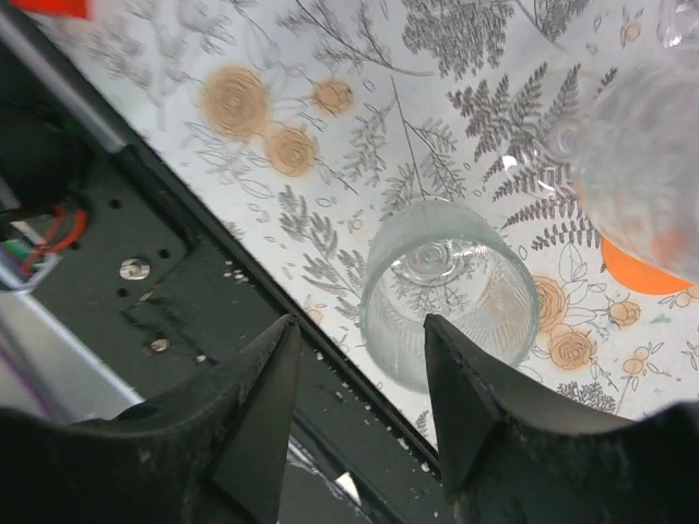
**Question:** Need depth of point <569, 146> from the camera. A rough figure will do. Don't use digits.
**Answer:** twenty-six centimetres

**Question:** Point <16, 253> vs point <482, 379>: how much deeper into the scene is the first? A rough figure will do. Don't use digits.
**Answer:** twenty-two centimetres

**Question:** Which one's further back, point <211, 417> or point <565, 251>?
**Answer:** point <565, 251>

